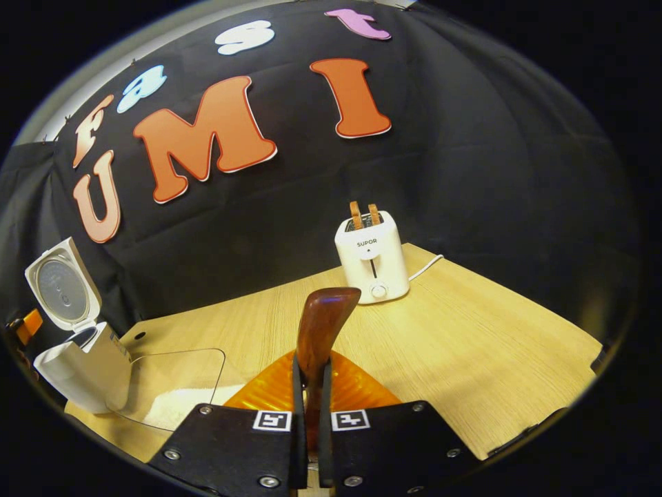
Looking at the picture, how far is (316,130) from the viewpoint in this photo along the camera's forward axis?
1.542ft

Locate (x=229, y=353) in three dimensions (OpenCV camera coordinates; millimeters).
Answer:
(-209, 251, 381)

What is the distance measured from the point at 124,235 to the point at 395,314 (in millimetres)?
796

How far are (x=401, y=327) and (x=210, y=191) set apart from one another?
21.45 inches

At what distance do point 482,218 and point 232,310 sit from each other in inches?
30.85

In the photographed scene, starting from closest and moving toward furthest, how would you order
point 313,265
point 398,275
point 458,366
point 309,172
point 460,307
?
point 458,366 < point 460,307 < point 398,275 < point 309,172 < point 313,265

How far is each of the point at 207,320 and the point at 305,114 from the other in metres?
0.690

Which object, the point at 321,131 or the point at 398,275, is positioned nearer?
the point at 398,275

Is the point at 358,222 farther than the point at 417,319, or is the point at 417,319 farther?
the point at 358,222

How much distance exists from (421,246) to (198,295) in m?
0.740

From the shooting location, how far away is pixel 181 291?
591 mm

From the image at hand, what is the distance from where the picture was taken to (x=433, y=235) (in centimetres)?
63.1

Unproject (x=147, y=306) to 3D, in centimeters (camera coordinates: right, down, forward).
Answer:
(-68.6, 24.9, 59.4)

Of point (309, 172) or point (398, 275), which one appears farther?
point (309, 172)

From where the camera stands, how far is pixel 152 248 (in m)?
0.506

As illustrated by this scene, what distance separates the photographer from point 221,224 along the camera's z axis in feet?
1.726

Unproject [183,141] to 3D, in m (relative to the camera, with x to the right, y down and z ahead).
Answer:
(-0.362, -0.316, 0.404)

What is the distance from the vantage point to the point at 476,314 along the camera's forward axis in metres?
0.296

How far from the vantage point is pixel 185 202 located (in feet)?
1.565

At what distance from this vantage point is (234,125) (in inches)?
16.53

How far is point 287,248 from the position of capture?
0.595 m

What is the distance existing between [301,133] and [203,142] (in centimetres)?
24.7

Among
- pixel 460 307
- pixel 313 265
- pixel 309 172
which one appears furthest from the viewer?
pixel 313 265
